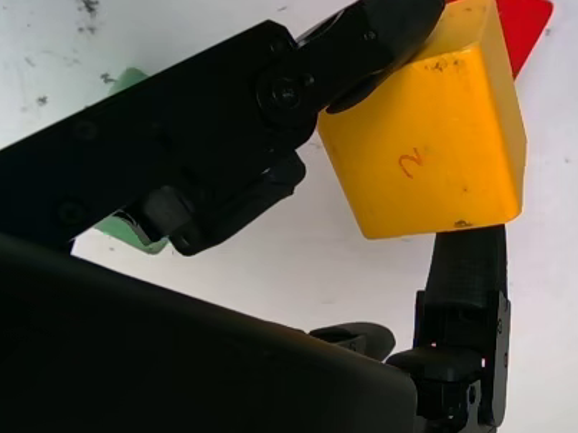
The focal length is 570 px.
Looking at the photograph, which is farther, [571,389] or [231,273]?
[571,389]

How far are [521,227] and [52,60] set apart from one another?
24.7 centimetres

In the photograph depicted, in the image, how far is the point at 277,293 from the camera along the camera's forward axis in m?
0.334

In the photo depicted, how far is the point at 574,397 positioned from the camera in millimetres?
419

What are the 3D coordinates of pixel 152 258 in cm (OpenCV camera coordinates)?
(-7.2, 2.3, 31.6)

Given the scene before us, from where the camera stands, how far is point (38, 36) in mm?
243

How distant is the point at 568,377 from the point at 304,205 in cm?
26.4

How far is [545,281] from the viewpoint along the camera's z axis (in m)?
0.337

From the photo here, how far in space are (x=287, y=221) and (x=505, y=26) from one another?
0.152 m

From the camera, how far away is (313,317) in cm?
34.8

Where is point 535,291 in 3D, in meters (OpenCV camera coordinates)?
(0.158, 0.048, 0.343)

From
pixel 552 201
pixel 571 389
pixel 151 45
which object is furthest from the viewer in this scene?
pixel 571 389

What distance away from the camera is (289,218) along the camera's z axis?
0.301m

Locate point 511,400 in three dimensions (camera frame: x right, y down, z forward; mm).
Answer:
(173, 144, 417)

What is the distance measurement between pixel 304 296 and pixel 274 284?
2.0 cm

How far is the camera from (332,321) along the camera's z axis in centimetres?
35.1

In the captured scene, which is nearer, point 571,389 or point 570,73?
point 570,73

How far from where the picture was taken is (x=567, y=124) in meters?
0.269

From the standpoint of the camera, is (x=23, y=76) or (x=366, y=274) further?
(x=366, y=274)

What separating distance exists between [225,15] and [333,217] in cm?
11.5

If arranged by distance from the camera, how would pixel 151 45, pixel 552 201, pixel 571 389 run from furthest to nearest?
pixel 571 389 → pixel 552 201 → pixel 151 45

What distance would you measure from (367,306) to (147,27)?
0.648 ft

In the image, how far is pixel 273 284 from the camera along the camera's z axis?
1.083 ft
